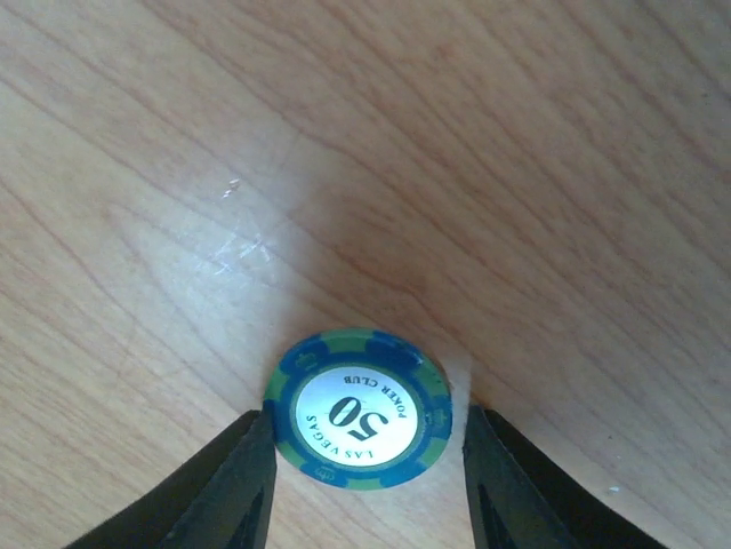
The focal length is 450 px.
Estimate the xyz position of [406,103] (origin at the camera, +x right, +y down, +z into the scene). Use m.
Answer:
(0.007, -0.028, 0.073)

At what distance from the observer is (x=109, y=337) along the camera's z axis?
94 mm

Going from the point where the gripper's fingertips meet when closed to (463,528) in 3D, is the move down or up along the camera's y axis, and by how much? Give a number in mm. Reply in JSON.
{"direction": "down", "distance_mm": 27}

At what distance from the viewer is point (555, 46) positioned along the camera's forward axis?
0.068 metres

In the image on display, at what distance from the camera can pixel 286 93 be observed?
74 millimetres

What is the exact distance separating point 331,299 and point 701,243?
67 mm

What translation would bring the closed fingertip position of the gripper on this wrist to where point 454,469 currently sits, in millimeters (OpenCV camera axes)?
(19, 10, 4)

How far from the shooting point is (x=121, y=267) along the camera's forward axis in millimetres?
88

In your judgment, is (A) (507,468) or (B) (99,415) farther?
(B) (99,415)

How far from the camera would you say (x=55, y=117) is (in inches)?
3.09

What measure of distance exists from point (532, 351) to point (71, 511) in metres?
0.122

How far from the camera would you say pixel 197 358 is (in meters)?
0.095

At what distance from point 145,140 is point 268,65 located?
0.086ft

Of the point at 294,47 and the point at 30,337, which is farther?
the point at 30,337

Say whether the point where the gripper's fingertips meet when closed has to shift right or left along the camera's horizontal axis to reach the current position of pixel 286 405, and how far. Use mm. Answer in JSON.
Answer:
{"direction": "left", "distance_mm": 18}

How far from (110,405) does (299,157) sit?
7.3cm

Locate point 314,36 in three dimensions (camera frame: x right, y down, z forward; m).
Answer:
(-0.008, -0.038, 0.071)

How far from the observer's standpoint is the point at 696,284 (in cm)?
8.0

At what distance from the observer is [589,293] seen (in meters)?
0.082

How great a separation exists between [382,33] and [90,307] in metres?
0.078

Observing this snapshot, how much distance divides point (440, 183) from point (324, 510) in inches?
3.23

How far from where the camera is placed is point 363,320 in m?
0.088

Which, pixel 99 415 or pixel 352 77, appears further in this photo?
pixel 99 415

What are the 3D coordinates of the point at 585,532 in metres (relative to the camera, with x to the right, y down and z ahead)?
(0.025, 0.030, 0.051)

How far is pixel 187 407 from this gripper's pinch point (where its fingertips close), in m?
0.041
